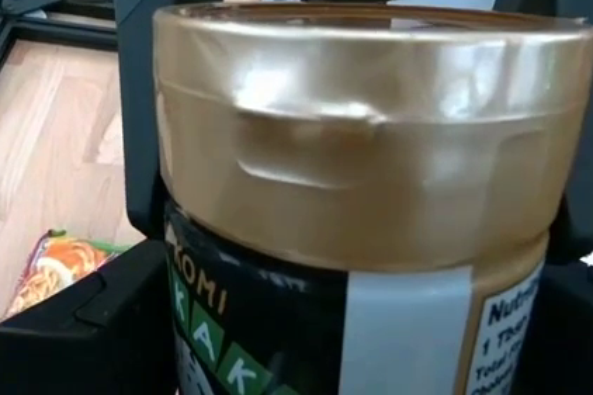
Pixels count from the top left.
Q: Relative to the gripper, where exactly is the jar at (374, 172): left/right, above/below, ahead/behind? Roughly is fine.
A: Move the gripper 0 millimeters to the right, 36 millimeters up and 52 millimeters back.
